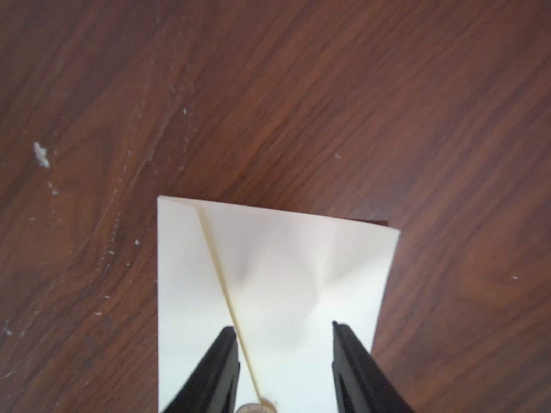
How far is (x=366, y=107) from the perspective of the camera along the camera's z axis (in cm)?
10.5

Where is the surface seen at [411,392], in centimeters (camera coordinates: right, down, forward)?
(7.2, 9.3, 12.4)

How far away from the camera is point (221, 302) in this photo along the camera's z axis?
4.75 inches

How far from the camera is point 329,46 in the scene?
3.99 inches

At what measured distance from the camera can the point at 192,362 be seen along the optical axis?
125 mm

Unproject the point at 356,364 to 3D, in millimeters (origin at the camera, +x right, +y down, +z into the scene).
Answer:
(23, 41, 65)

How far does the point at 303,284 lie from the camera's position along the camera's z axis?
4.69 inches

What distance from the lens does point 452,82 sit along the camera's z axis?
10.3cm

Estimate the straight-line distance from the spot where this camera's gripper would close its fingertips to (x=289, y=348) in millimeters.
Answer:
36

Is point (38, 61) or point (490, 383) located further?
point (490, 383)

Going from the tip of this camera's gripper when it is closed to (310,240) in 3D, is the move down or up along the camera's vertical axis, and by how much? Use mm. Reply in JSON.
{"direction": "up", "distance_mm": 35}

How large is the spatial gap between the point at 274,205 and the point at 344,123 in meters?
0.048

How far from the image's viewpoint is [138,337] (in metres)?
0.120

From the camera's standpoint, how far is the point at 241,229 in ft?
0.380

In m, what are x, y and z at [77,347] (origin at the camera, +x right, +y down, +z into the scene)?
(-0.106, 0.070, 0.122)

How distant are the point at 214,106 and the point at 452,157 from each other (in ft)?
0.366

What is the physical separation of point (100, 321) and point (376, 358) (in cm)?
14.6

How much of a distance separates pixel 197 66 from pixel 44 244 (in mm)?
111

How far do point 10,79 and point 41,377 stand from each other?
142 mm

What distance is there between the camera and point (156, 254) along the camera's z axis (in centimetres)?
11.5

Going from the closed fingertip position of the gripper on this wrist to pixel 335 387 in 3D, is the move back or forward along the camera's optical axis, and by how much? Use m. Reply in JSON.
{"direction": "back", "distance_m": 0.022}

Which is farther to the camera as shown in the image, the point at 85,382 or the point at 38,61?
the point at 85,382

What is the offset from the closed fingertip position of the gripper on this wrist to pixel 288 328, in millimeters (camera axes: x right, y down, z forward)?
(7, 10, 27)

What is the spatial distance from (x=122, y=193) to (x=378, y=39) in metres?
0.134
